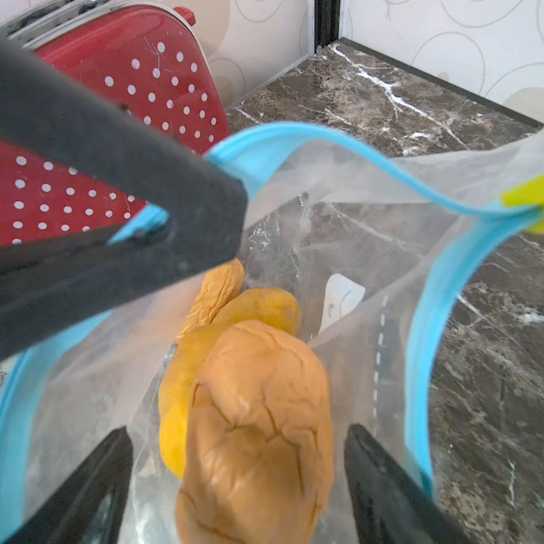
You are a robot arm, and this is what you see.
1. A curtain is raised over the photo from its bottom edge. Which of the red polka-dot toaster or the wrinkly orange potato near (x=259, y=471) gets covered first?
the wrinkly orange potato
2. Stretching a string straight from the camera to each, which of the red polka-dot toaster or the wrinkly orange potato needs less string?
the wrinkly orange potato
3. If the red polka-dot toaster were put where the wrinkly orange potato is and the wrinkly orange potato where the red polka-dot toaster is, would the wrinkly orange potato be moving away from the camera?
yes
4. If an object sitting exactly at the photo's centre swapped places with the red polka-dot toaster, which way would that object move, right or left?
left
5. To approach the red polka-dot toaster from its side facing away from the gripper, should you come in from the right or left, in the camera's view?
left
